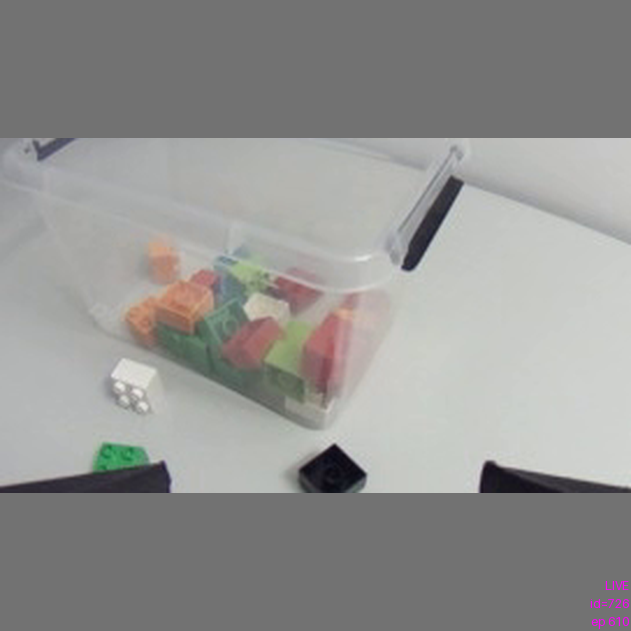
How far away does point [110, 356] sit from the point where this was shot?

Approx. 41.6 cm.

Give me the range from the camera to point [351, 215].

Approx. 41.4 cm.

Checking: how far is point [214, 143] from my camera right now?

Approx. 43.3 cm.

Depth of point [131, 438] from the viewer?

Approx. 36.1 cm.

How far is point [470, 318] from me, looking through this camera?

Approx. 45.5 cm.

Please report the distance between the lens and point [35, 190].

Approx. 29.3 cm.

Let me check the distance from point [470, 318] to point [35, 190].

Approx. 36.1 cm.

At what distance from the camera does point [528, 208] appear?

Approx. 59.0 cm.

